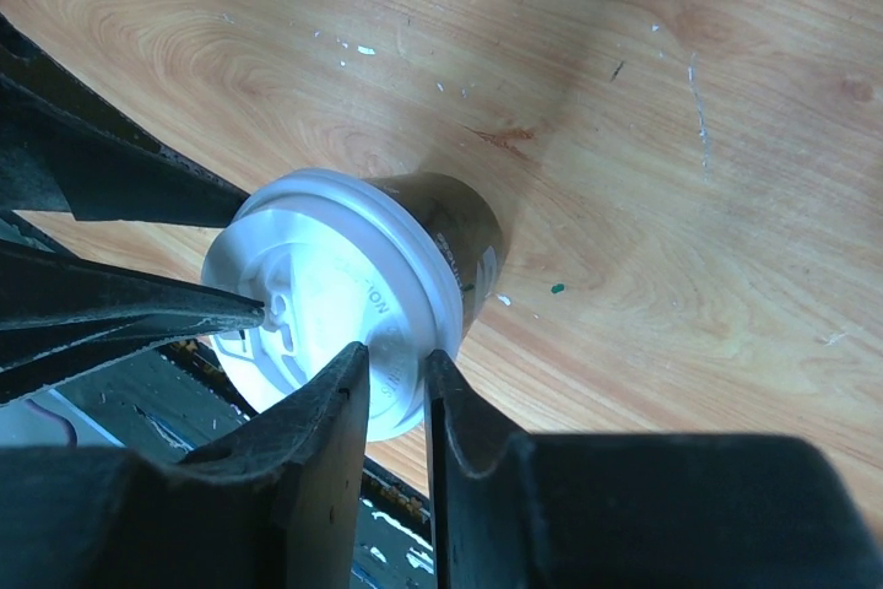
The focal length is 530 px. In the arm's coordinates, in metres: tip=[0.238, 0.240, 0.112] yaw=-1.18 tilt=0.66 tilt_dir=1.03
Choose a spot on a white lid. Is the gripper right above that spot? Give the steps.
White lid: pixel (323, 252)
Going straight down, the gripper lands at: (395, 355)
Gap right in the picture: about -0.018 m
Gap up in the picture: about 0.029 m
Picture right, in the arm's axes = (cos(yaw), sin(yaw)) = (cos(-1.18), sin(-1.18)) = (0.381, -0.925)
Picture up, in the arm's axes = (-sin(yaw), cos(yaw)) = (0.925, 0.381)
Move = gap right * picture right + gap up * picture up = -0.018 * (0.381, -0.925) + 0.029 * (0.925, 0.381) = (0.020, 0.028) m
New position = tip + move = (0.238, 0.240) + (0.020, 0.028) = (0.258, 0.268) m
Distance to move = sqrt(0.020^2 + 0.028^2) = 0.034 m
Lined up (within 0.02 m)? 0.034 >= 0.02, so no
